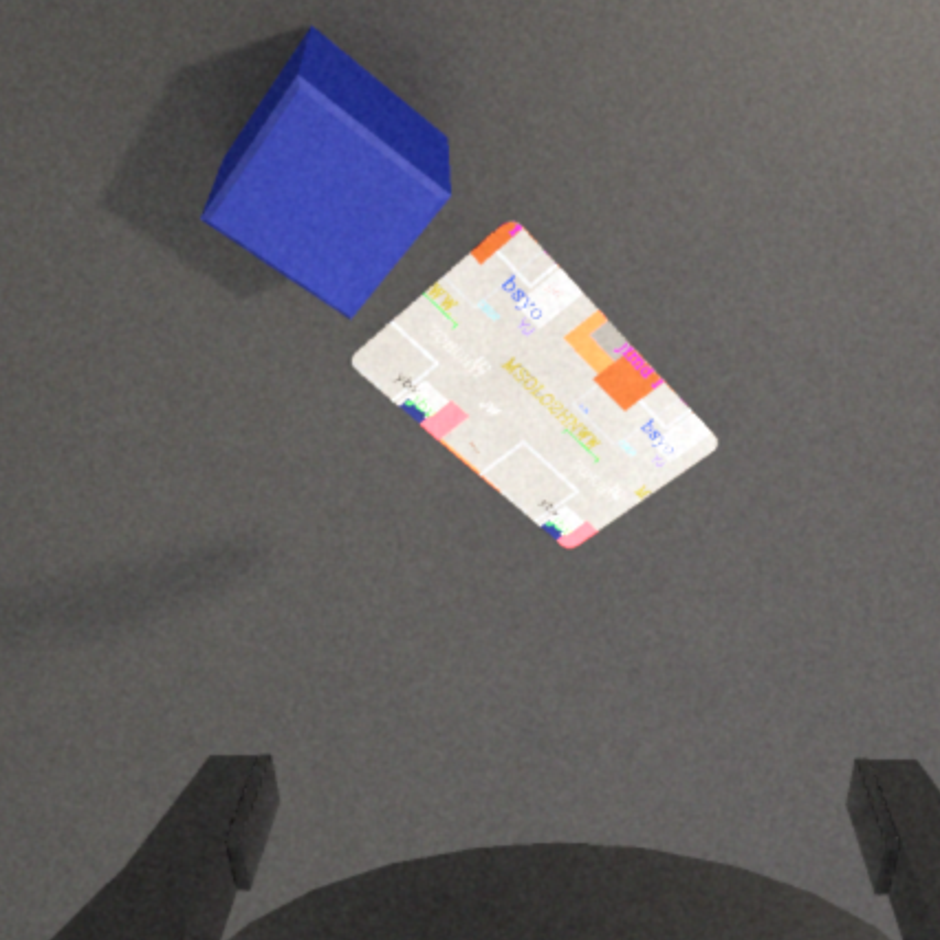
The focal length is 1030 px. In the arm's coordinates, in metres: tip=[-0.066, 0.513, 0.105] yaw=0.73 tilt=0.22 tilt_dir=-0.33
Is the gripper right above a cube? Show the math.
Cube: at (331, 177)
Spot straight below the gripper: (507, 332)
Error right in the image ~ -0.032 m
Error up in the image ~ 0.051 m
Image right, in the arm's axes = (cos(yaw), sin(yaw)) = (cos(0.73), sin(0.73)) = (0.745, 0.667)
Image up, in the arm's axes = (-sin(yaw), cos(yaw)) = (-0.667, 0.745)
Move = error right * image right + error up * image up = -0.032 * (0.745, 0.667) + 0.051 * (-0.667, 0.745) = (-0.058, 0.017) m
New position = tip + move = (-0.066, 0.513) + (-0.058, 0.017) = (-0.124, 0.530) m
Length of the move = sqrt((-0.058)**2 + 0.017**2) = 0.060 m
Lined up (within 0.02 m)? 0.060 >= 0.02, so no
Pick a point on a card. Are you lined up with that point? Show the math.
Card: at (533, 388)
Spot straight below the gripper: (507, 332)
Error right in the image ~ 0.007 m
Error up in the image ~ -0.017 m
Image right, in the arm's axes = (cos(yaw), sin(yaw)) = (cos(0.73), sin(0.73)) = (0.745, 0.667)
Image up, in the arm's axes = (-sin(yaw), cos(yaw)) = (-0.667, 0.745)
Move = error right * image right + error up * image up = 0.007 * (0.745, 0.667) + (-0.017) * (-0.667, 0.745) = (0.017, -0.008) m
New position = tip + move = (-0.066, 0.513) + (0.017, -0.008) = (-0.049, 0.505) m
Length of the move = sqrt(0.017**2 + (-0.008)**2) = 0.019 m
Lined up (within 0.02 m)? 0.019 < 0.02, so yes
